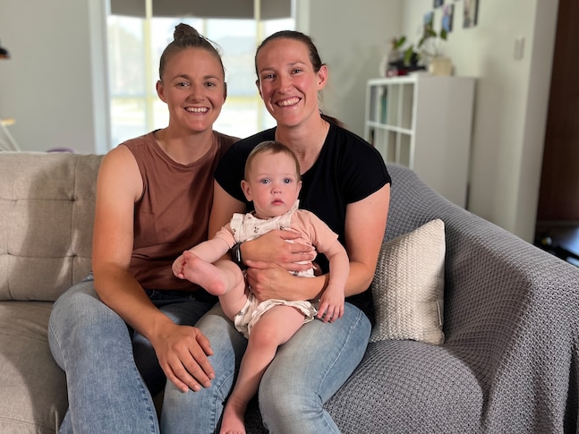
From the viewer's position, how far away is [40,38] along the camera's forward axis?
5.06 meters

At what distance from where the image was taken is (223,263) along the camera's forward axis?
1.28 metres

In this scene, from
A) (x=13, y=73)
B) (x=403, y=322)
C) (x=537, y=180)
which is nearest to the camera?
(x=403, y=322)

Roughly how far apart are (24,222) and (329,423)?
1063 mm

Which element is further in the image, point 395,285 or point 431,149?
point 431,149

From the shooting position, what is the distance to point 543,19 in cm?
342

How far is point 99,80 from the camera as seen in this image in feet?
17.7

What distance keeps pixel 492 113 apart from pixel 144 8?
4148 millimetres

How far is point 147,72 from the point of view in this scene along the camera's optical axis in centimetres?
672

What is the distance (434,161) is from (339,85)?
5.40 feet

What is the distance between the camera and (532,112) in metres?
3.54

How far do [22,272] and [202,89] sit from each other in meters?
0.75

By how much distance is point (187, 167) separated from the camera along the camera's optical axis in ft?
4.84

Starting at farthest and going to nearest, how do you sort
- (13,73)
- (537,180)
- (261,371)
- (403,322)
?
(13,73)
(537,180)
(403,322)
(261,371)

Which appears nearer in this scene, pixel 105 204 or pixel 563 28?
pixel 105 204

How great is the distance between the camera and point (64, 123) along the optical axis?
524cm

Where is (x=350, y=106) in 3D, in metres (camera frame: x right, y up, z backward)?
(0.57, 1.03, -5.57)

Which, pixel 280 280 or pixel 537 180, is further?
pixel 537 180

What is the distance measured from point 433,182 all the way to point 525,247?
2.91m

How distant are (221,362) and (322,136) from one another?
0.58 metres

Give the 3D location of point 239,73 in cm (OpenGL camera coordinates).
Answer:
(-59, 169, -697)

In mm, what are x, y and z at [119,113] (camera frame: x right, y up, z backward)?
(-1954, 1192, -6717)

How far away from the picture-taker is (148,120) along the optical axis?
6772 mm
